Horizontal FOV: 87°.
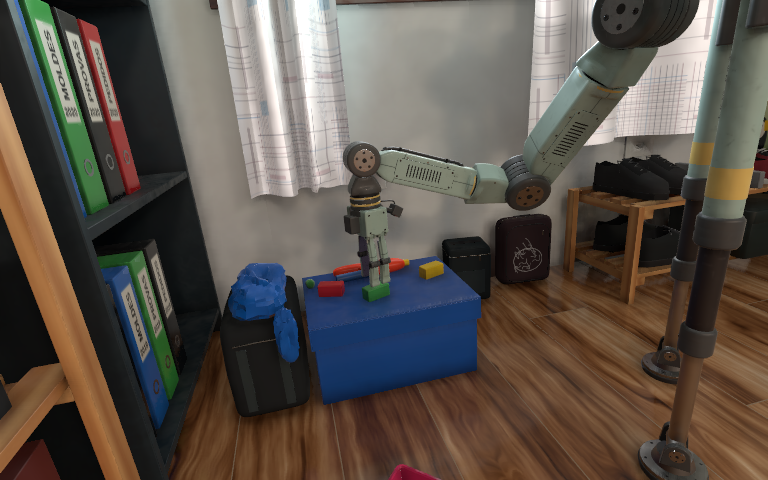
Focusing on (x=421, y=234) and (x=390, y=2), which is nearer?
(x=390, y=2)

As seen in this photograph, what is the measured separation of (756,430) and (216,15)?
1.49m

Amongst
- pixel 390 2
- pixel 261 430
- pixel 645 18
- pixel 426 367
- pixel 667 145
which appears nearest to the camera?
pixel 645 18

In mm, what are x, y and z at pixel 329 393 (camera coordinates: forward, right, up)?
(907, -121, -342)

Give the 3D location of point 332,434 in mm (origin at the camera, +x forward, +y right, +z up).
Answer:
(830, -105, -396)

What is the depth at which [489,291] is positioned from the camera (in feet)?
4.31

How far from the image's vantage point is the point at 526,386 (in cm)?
91.8

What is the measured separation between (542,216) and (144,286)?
1153 millimetres

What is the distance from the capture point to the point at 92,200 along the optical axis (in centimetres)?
64.8

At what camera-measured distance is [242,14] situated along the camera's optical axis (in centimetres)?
101.1

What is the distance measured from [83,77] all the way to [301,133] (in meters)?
0.54

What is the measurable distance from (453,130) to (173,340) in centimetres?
97.7

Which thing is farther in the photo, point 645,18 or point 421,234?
point 421,234

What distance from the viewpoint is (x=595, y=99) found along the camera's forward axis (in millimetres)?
714

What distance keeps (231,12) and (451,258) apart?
0.90m

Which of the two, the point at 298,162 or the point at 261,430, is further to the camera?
the point at 298,162

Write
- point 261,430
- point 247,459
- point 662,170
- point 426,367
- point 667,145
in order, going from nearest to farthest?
point 247,459, point 261,430, point 426,367, point 662,170, point 667,145

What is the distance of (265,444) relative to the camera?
2.688 feet

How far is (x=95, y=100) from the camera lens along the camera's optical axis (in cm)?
71.2

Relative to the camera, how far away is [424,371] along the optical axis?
95.0cm

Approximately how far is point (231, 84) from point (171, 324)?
0.65 m

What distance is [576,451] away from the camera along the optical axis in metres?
0.74

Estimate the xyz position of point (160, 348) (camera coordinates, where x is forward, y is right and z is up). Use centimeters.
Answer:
(83.3, -45.7, -22.2)
